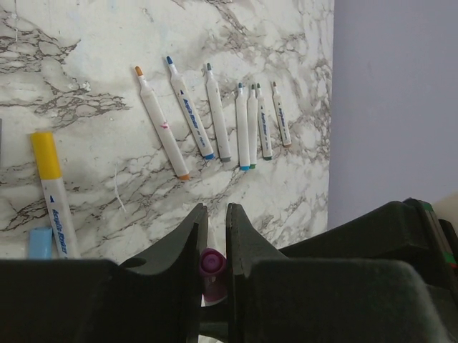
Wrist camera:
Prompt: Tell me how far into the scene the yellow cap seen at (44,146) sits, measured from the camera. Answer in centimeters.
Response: 17.7 cm

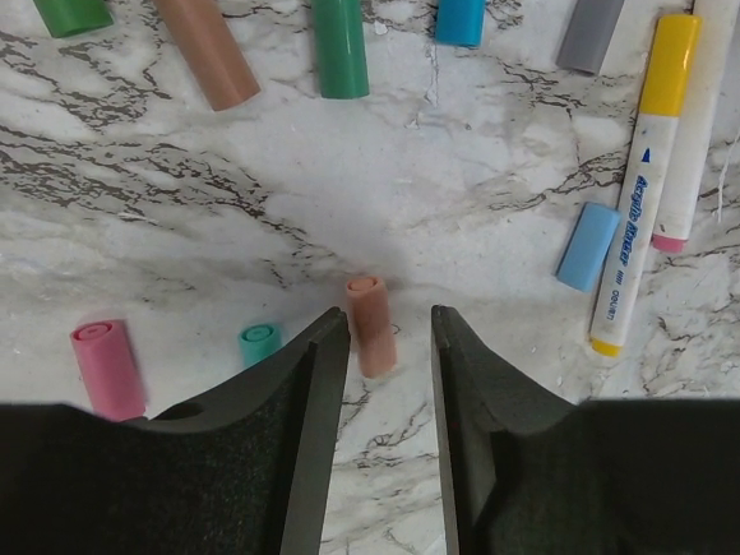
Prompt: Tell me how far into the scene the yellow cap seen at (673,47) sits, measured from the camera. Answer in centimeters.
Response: 15.6 cm

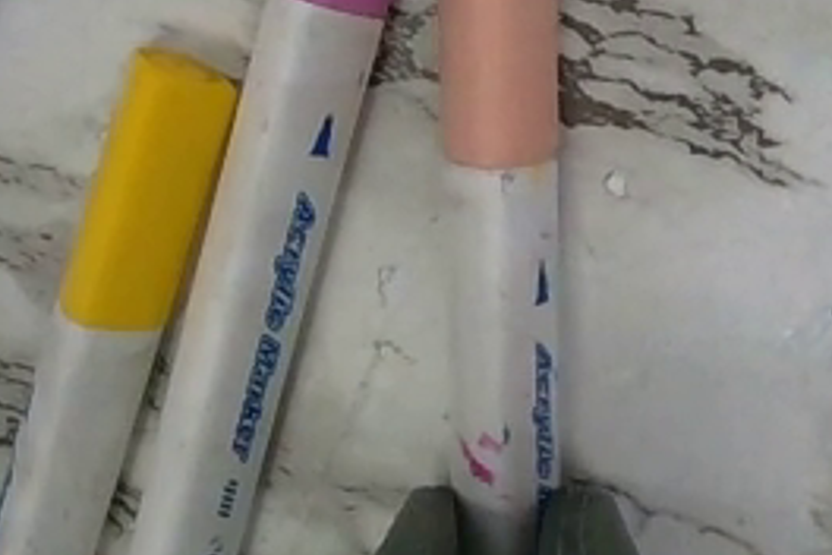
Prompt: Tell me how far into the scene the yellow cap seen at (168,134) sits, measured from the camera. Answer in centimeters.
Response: 13.4 cm

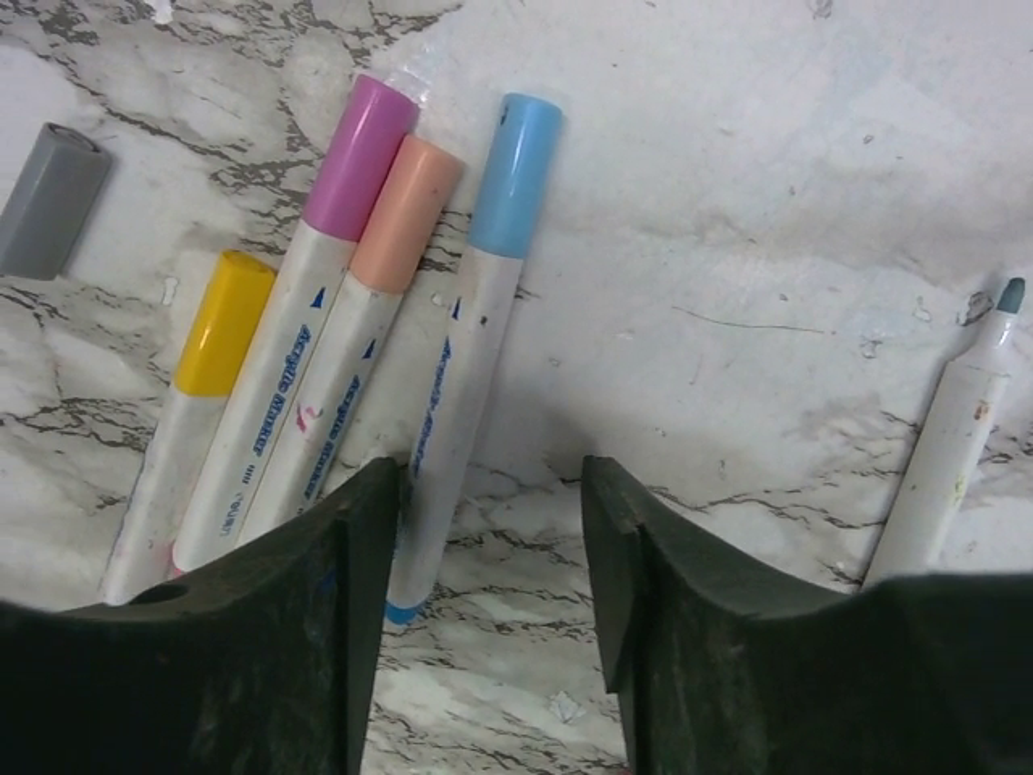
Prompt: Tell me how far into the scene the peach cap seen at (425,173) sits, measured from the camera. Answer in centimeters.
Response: 12.6 cm

